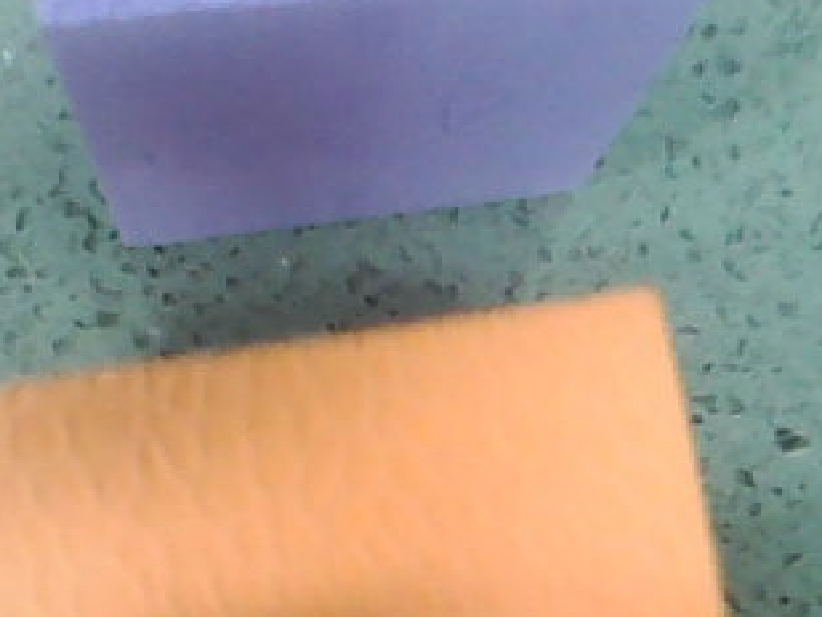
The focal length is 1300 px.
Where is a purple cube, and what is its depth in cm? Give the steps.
Pixel: (301, 33)
Opposite edges: (51, 45), (674, 45)
Size in the image = 674 - 51 = 623 px
Real size ≈ 5.9 cm
Depth = focal length * real size / size in the image = 1300 * 5.9 / 623 = 12.3 cm
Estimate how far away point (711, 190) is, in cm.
16.9
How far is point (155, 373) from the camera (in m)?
0.100
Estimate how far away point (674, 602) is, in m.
0.098
